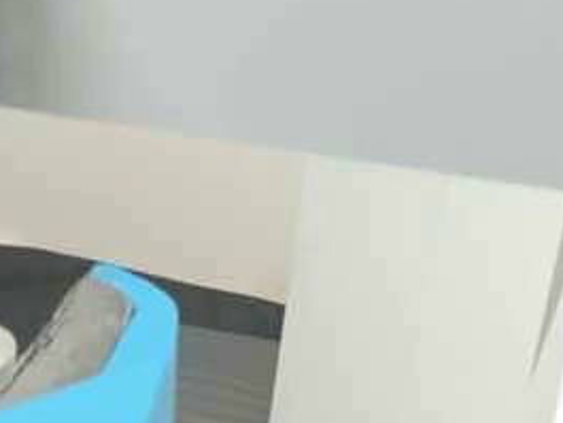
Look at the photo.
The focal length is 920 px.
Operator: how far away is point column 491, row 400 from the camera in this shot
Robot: 308 millimetres
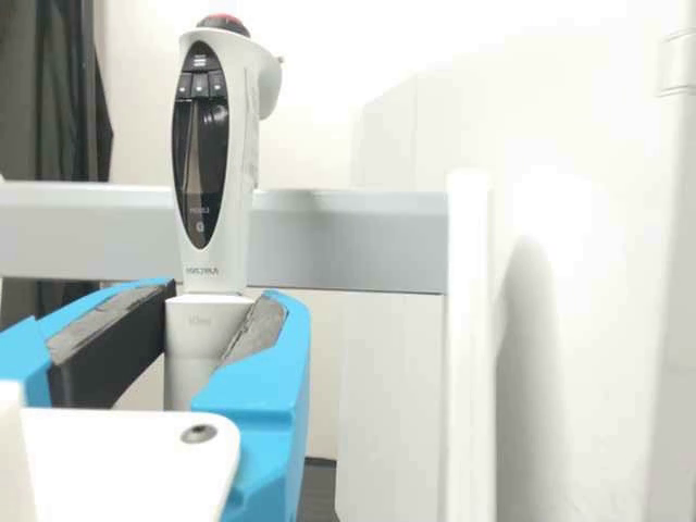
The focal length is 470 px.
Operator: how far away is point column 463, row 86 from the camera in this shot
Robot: 309 millimetres
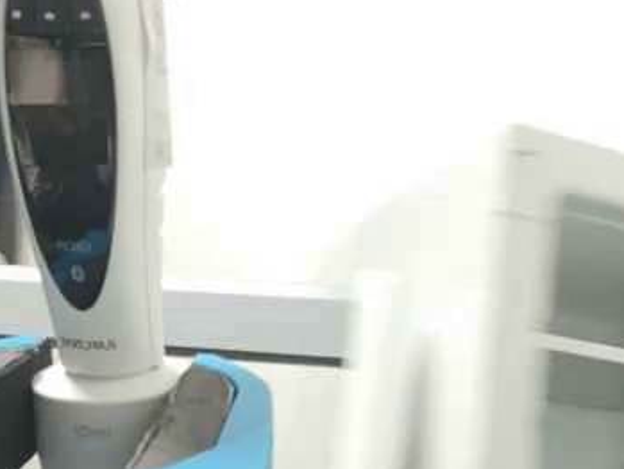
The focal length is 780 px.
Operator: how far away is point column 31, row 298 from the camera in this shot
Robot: 514 millimetres
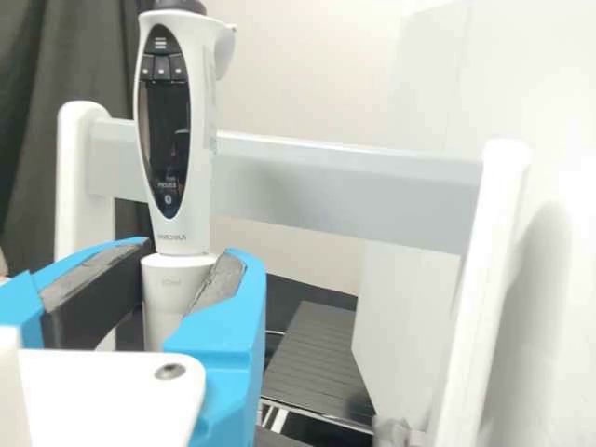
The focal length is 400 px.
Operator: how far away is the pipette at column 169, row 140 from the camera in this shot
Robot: 120 millimetres
